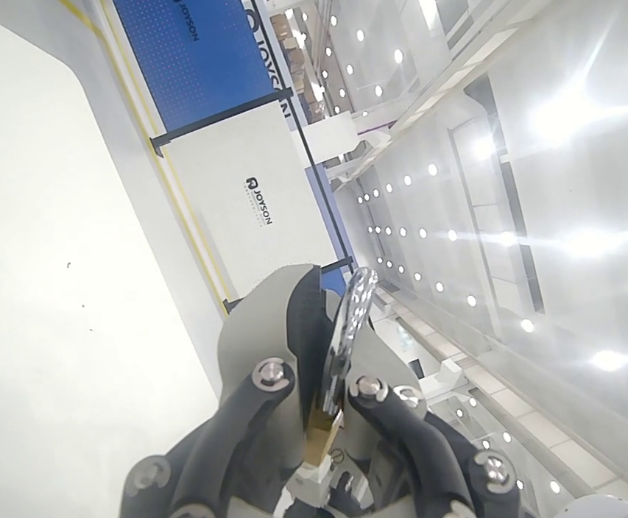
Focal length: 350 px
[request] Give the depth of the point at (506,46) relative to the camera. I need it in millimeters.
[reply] 6036 millimeters.
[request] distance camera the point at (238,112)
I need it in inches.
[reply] 115.2 inches.
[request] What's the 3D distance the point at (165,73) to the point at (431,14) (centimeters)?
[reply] 608.3 centimeters.
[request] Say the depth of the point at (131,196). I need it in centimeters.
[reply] 226.6 centimeters.
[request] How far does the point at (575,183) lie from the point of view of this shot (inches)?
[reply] 212.6 inches.
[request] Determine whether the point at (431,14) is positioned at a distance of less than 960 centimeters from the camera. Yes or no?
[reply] Yes.
